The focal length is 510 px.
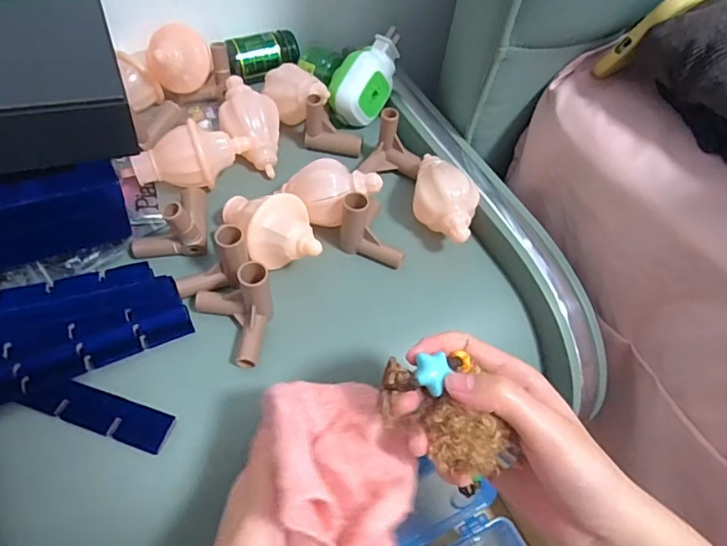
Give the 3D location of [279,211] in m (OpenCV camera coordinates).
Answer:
(-0.059, -0.043, 0.358)

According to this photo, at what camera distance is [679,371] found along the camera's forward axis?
0.364 m

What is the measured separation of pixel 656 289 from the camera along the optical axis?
364 mm

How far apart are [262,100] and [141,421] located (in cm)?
26.8

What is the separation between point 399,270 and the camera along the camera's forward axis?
1.313ft

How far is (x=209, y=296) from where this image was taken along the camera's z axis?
13.95 inches

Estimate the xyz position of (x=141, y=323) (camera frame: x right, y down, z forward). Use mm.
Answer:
(-147, 34, 340)

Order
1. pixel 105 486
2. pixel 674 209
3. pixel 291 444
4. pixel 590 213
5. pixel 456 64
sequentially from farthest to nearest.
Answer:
pixel 456 64 → pixel 590 213 → pixel 674 209 → pixel 105 486 → pixel 291 444

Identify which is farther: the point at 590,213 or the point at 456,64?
the point at 456,64

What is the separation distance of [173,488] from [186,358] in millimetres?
79

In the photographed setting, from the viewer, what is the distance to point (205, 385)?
32.8 centimetres

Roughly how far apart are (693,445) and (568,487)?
0.195 meters

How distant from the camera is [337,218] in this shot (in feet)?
1.259

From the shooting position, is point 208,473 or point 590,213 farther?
point 590,213

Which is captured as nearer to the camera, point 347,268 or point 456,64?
point 347,268

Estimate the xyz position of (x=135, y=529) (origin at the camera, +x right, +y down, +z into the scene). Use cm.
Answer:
(-13.3, 14.9, 29.8)

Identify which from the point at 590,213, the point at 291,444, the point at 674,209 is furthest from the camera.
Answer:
the point at 590,213

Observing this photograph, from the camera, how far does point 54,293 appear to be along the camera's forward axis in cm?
32.9

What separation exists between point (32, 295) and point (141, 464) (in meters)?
0.130

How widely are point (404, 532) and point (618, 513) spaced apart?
209mm

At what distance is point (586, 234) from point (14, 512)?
427mm

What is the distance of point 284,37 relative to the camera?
0.510 meters

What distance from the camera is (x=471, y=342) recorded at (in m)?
0.273
